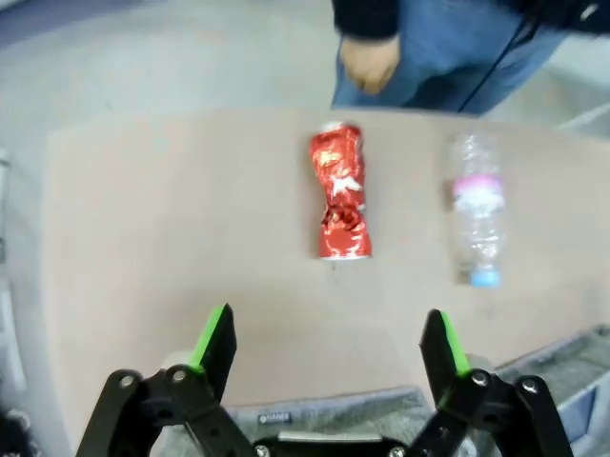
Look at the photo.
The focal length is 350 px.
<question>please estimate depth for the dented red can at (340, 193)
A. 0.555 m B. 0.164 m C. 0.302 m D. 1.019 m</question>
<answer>C</answer>
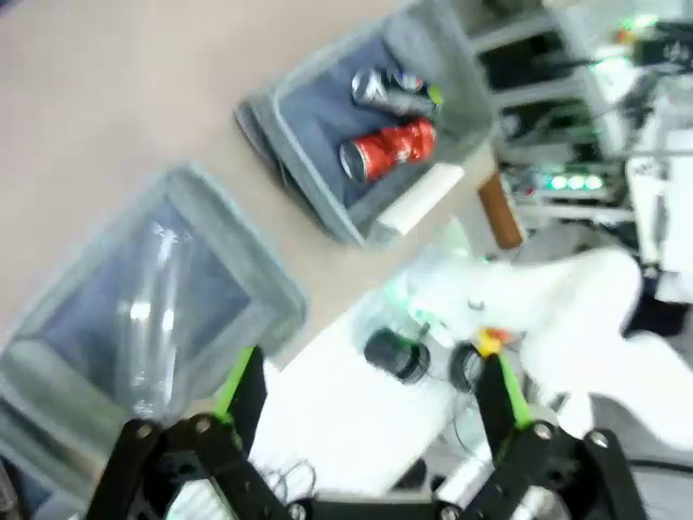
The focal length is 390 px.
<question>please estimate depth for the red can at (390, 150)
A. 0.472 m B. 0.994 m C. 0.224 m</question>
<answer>A</answer>
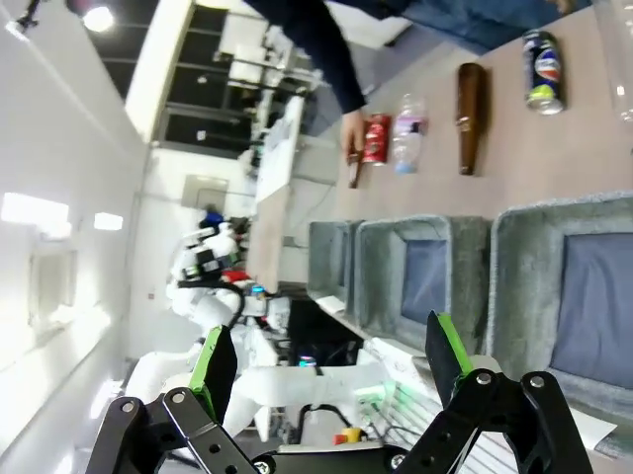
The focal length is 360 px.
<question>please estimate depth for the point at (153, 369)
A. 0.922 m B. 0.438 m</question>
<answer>A</answer>
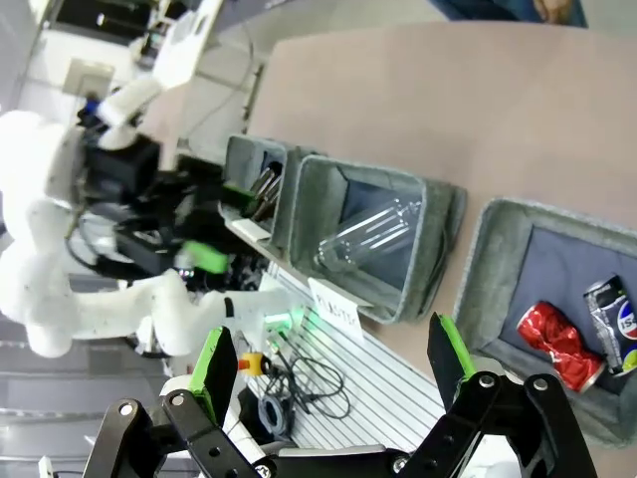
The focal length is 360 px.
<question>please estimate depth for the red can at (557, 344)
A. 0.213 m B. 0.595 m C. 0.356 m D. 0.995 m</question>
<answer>C</answer>
